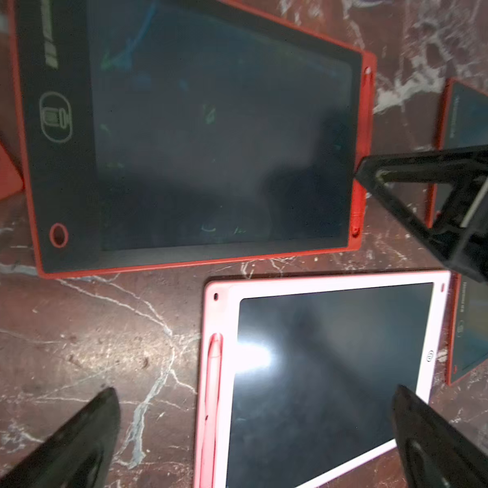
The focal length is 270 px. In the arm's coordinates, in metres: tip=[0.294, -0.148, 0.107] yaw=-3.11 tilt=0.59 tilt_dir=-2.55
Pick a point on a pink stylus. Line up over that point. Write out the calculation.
Pink stylus: pixel (214, 380)
Spot straight below the gripper: (183, 306)
Error right in the picture: about 0.016 m
Error up in the picture: about -0.052 m
Picture right, in the arm's axes = (cos(yaw), sin(yaw)) = (cos(-3.11), sin(-3.11)) = (-1.000, -0.032)
Picture up, in the arm's axes = (-sin(yaw), cos(yaw)) = (0.032, -1.000)
Move = error right * picture right + error up * picture up = 0.016 * (-1.000, -0.032) + (-0.052) * (0.032, -1.000) = (-0.018, 0.051) m
Goal = tip + move = (0.294, -0.148) + (-0.018, 0.051) = (0.276, -0.097) m
Length of the move = sqrt((-0.018)^2 + 0.051^2) = 0.054 m
Lined up before moving (within 0.02 m)? 0.054 >= 0.02, so no
